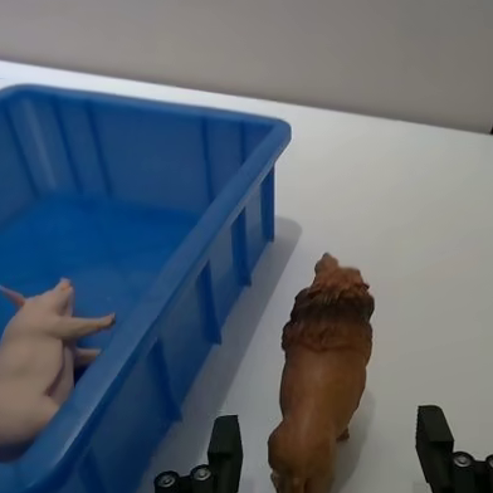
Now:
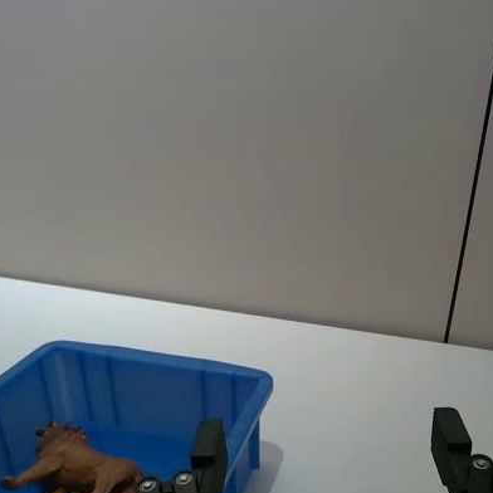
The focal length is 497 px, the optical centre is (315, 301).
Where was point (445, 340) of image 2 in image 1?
[492, 130]
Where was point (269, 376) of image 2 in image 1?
[286, 123]
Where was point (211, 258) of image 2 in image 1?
[216, 24]
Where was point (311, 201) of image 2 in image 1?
out of view
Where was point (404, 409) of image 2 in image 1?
[442, 194]
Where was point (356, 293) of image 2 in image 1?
[390, 70]
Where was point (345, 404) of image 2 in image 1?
[373, 187]
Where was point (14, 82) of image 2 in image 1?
out of view
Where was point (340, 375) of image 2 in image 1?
[367, 160]
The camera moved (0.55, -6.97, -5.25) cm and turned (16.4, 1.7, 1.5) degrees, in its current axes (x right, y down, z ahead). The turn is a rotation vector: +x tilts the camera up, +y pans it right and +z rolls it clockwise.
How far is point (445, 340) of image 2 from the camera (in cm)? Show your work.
Same point in image 1: (492, 130)
Lens distortion: small
Without the rotation = (492, 130) rotated by (-16.4, -1.7, -1.5) degrees = (464, 275)
Parallax in y = 275 − 340 = -65 px
Pixels from centre = 275 − 301 = -26 px
Depth = (focal length × move down − pixels from centre × move ahead) / parallax = (497 × (-6.97) − (-26) × (-5.25)) / (-65) = (-3464.09 − 136.5) / (-65) = -3600.59 / (-65) = 55.4 cm
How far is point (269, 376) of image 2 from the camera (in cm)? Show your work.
Same point in image 1: (286, 123)
Lens distortion: small
Without the rotation = (286, 123) rotated by (-16.4, -1.7, -1.5) degrees = (271, 273)
Parallax in y = 273 − 376 = -103 px
Pixels from centre = 273 − 301 = -28 px
Depth = (focal length × move down − pixels from centre × move ahead) / parallax = (497 × (-6.97) − (-28) × (-5.25)) / (-103) = (-3464.09 − 147) / (-103) = -3611.09 / (-103) = 35.1 cm
